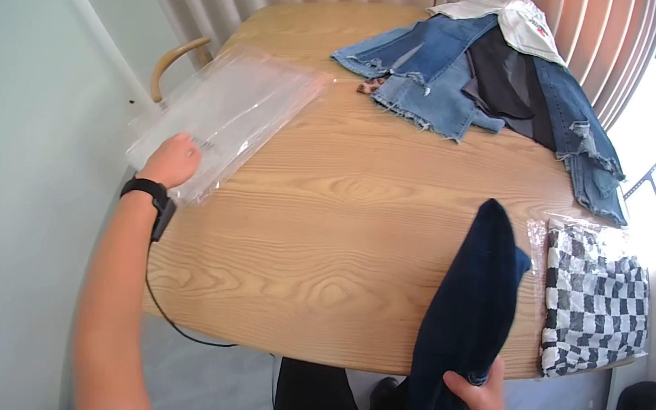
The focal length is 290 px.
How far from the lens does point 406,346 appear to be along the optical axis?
347 millimetres

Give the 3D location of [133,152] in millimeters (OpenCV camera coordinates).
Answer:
(-455, -136, 556)

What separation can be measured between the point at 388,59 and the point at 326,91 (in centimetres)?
19.1

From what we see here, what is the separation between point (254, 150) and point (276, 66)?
30.7 cm

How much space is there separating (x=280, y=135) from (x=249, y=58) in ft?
1.19

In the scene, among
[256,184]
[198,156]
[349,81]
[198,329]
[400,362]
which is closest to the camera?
[400,362]

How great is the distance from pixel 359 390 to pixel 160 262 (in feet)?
2.77

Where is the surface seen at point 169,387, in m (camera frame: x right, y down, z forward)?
(-0.701, 0.810, 0.937)

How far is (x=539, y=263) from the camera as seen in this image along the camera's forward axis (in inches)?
15.01

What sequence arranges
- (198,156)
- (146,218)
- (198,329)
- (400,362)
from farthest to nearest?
(198,156) → (198,329) → (400,362) → (146,218)

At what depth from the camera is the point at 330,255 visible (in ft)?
1.39

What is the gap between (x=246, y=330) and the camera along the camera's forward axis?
376 mm

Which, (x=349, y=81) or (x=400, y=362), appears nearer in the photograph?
(x=400, y=362)

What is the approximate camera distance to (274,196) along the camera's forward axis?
0.47m

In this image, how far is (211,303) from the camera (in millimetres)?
398

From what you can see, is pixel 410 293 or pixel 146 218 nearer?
pixel 146 218

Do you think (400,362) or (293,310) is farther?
(293,310)

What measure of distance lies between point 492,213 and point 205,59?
1.28 meters

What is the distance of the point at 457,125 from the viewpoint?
1.714 ft

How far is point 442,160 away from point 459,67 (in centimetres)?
31.1

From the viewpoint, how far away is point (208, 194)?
1.561 ft

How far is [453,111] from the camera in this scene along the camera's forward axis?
53.2 cm

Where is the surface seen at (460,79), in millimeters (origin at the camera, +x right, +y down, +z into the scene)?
(315, -299, 576)
